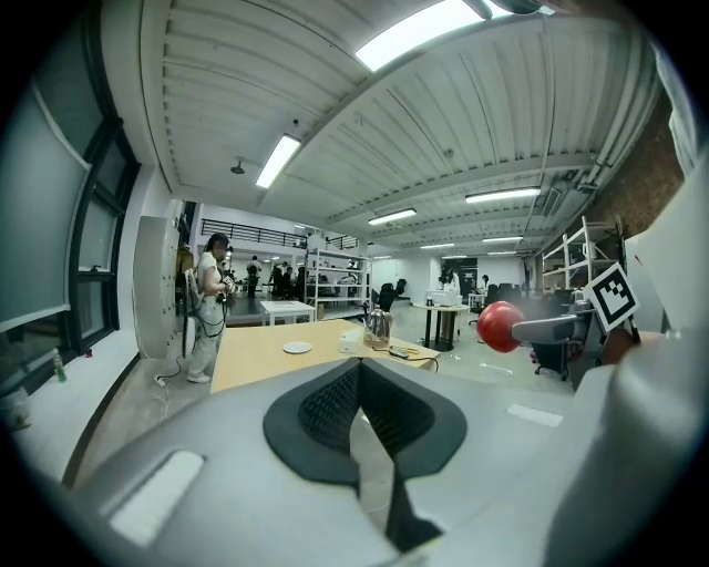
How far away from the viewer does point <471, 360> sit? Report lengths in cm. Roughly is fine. 207 cm
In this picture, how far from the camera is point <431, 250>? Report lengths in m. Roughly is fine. 5.70 m
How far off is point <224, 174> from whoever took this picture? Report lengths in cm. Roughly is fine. 210 cm
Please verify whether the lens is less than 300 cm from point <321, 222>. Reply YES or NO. NO
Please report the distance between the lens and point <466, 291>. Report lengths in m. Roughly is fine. 5.38 m
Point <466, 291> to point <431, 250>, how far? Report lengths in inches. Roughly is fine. 79 in
